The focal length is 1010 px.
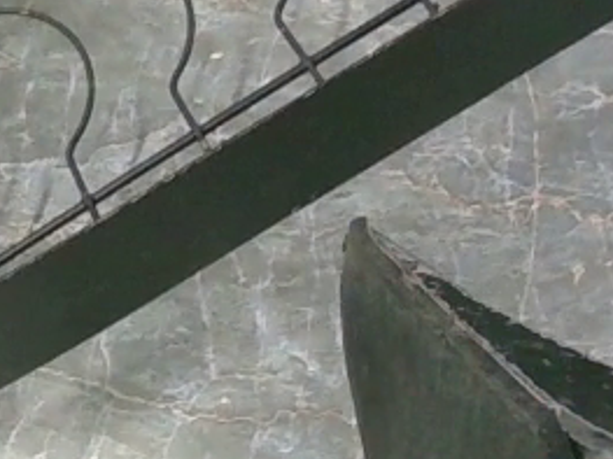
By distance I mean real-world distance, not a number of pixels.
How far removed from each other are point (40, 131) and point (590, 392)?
9.73 inches

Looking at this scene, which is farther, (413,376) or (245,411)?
(245,411)

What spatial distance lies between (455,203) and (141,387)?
99mm

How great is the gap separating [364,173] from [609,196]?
0.063 meters

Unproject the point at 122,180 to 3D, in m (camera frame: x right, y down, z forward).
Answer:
(-0.056, -0.015, 0.298)

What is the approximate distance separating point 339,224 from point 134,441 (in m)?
0.081

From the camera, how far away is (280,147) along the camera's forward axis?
242 mm

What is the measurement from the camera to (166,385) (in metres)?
0.277

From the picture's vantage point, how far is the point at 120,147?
30.5cm

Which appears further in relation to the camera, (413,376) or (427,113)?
(427,113)

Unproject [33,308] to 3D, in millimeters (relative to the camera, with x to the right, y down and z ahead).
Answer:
(-68, 20, 246)

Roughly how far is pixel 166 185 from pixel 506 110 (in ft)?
0.356

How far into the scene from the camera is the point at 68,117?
311 mm

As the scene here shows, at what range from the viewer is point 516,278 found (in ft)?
0.899

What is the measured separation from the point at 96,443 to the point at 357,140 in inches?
4.23

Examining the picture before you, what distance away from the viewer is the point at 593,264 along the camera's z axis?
0.273 metres

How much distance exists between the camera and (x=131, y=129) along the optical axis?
1.005 ft

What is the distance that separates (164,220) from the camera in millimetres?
243

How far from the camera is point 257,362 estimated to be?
275mm

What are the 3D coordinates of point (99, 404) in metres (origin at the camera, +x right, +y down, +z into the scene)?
(-0.058, 0.048, 0.277)
